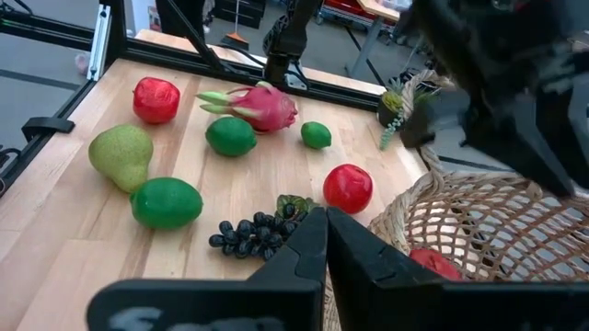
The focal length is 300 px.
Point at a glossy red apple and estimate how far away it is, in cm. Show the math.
Position in the image: (348, 182)
Edges: (326, 178), (370, 197)
Apparent span = √((370 − 326)² + (197 − 178)²) = 48 px
True span ≈ 7.6 cm
Distance from the camera = focal length × true span / apparent span = 300 × 7.6 / 48 = 47.5 cm
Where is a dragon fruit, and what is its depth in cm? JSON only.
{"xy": [264, 107], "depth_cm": 55.0}
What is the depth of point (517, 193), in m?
0.336
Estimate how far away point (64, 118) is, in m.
0.479
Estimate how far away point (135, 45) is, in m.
0.673
